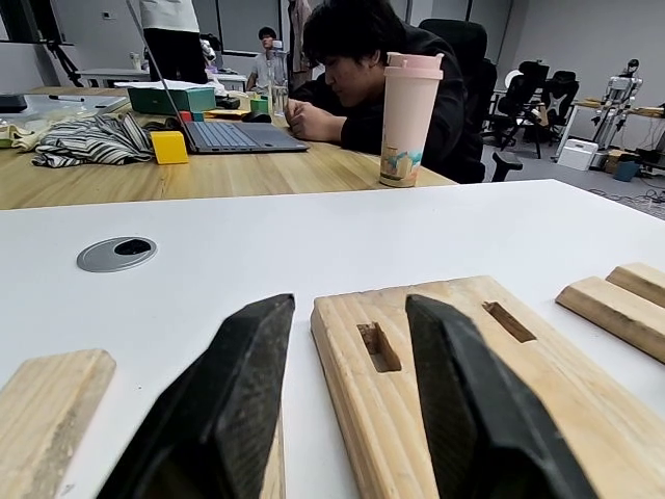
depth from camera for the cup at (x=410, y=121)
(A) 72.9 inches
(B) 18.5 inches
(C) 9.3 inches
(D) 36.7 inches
B
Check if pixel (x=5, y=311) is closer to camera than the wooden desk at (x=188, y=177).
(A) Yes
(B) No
A
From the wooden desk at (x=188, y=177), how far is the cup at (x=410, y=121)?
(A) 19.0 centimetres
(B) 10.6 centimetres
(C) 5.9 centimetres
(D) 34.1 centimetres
D
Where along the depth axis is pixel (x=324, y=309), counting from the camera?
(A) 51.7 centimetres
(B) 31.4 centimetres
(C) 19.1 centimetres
C
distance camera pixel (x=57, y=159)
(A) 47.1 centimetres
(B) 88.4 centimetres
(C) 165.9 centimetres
A
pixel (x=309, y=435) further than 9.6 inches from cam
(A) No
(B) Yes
A
